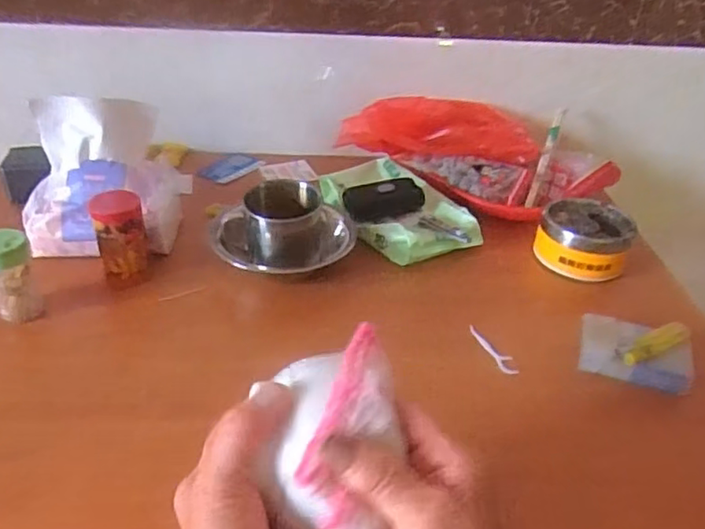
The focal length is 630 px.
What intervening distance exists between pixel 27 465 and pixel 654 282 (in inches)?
24.37

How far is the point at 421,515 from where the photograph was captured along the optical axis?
28.4 centimetres

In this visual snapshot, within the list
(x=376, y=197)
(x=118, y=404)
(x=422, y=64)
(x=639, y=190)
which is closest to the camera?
(x=118, y=404)

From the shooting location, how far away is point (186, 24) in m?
0.835

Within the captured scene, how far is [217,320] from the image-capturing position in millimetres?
622

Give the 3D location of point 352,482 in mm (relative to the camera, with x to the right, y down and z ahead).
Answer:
(0, 103, 296)

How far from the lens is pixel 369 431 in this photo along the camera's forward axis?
310 millimetres

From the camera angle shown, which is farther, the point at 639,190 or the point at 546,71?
the point at 639,190

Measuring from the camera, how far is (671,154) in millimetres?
980

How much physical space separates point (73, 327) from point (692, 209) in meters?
0.967

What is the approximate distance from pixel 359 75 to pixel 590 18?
1.030 ft

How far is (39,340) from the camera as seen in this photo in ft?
1.866

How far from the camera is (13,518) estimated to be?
42.1 cm

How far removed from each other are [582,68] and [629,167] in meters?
0.218

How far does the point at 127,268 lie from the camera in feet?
2.068

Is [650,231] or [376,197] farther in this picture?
[650,231]

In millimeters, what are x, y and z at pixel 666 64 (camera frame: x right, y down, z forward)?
(425, -271, 849)

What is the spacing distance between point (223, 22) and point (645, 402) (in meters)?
0.678

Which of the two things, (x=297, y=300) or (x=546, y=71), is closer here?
(x=297, y=300)

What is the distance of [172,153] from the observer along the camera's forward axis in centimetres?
91.2

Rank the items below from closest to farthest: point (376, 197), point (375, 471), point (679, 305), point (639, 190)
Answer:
point (375, 471), point (679, 305), point (376, 197), point (639, 190)

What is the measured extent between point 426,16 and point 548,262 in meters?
0.369

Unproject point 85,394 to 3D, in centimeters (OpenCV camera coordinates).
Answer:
(-22.1, 10.8, 51.9)
